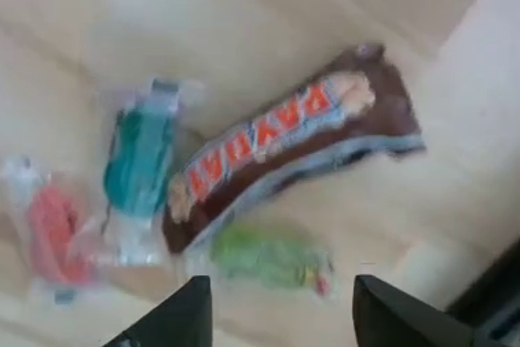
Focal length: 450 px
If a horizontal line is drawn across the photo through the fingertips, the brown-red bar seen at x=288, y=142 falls above it.
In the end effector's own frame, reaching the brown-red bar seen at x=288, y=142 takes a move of 0.000 meters left, 0.031 meters up and 0.039 meters forward.
